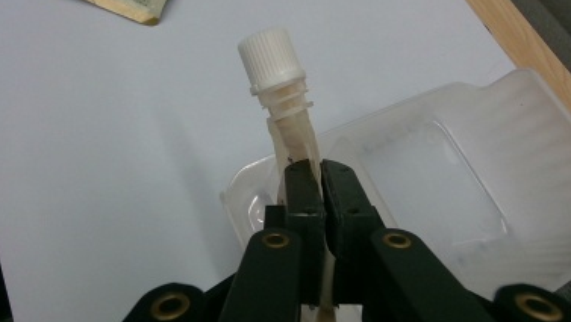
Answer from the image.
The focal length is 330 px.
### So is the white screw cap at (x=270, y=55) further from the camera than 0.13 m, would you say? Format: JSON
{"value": false}

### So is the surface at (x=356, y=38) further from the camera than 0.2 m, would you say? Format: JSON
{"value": true}

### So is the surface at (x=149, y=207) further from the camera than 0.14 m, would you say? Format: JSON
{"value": true}

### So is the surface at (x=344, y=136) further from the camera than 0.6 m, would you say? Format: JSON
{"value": false}

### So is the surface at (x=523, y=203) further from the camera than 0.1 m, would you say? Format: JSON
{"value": true}

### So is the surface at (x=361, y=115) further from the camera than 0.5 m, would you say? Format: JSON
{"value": false}

